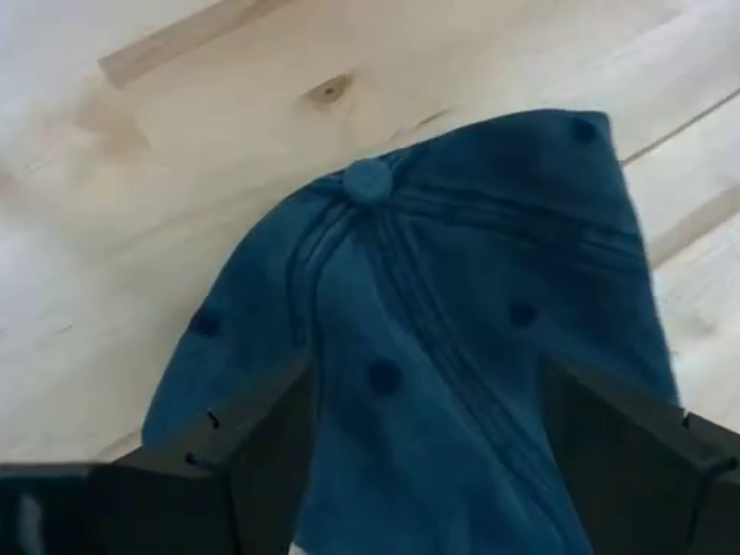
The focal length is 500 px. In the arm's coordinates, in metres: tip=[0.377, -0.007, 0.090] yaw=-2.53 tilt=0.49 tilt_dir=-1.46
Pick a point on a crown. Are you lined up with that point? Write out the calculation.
Crown: pixel (412, 355)
Going straight down, the gripper lands at: (372, 353)
Error right in the picture ≈ 0.013 m
Error up in the picture ≈ -0.001 m
Picture right, in the arm's axes = (cos(yaw), sin(yaw)) = (cos(-2.53), sin(-2.53)) = (-0.819, -0.574)
Picture up, in the arm's axes = (-sin(yaw), cos(yaw)) = (0.574, -0.819)
Move = error right · picture right + error up · picture up = 0.013 · (-0.819, -0.574) + (-0.001) · (0.574, -0.819) = (-0.011, -0.007) m
New position = tip + move = (0.377, -0.007) + (-0.011, -0.007) = (0.366, -0.014) m
Length of the move = √((-0.011)² + (-0.007)²) = 0.013 m
Lined up (within 0.02 m)? 0.013 < 0.02, so yes
